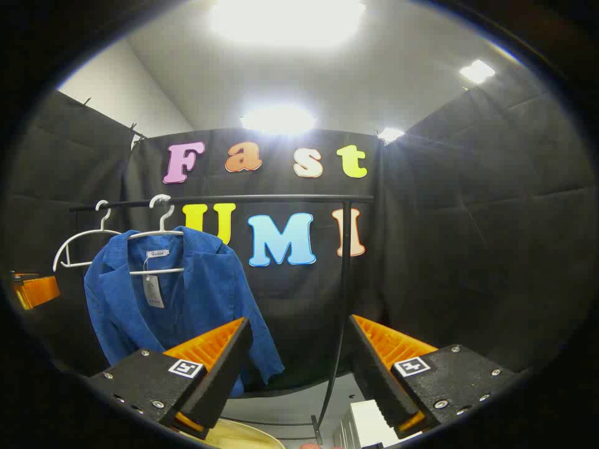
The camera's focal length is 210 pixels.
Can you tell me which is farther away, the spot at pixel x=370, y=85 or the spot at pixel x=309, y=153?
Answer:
spot at pixel x=370, y=85
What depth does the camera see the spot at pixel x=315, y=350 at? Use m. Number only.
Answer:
0.938
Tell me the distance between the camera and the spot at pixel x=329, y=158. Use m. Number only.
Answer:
1.190
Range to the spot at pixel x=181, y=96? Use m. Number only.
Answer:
1.761
